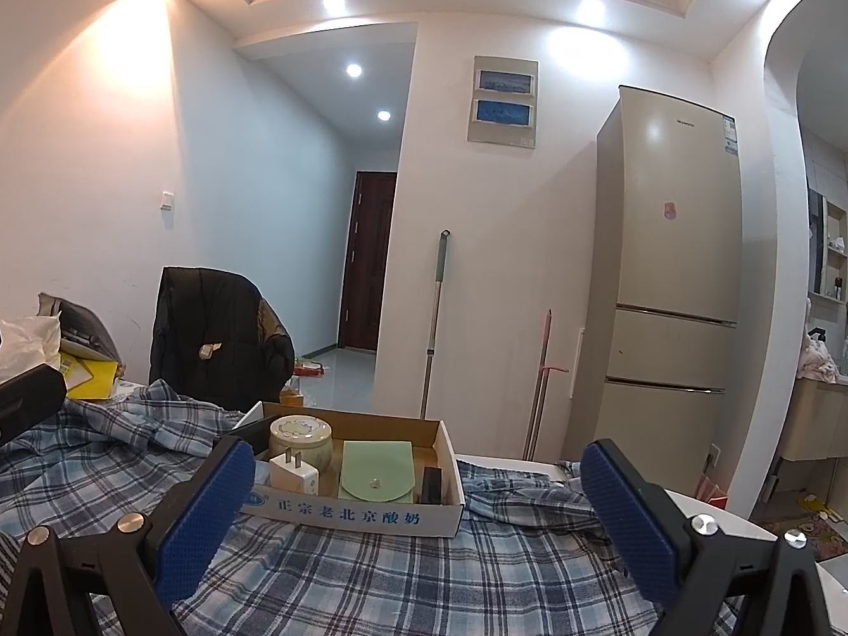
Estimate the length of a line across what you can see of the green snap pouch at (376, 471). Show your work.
Real span: about 7.1 cm
Endpoints: (340, 471), (414, 472)
Apparent span = sqrt((414 - 340)^2 + (472 - 471)^2) = 74 px
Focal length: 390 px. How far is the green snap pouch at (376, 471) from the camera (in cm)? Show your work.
Depth = focal length * real span / apparent span = 390 * 7.1 / 74 = 37.4 cm
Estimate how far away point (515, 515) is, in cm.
35.1
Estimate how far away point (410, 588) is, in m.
0.249
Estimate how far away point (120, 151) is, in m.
1.357
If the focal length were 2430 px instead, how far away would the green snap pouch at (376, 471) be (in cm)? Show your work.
Depth = focal length * real span / apparent span = 2430 * 7.1 / 74 = 233.1 cm
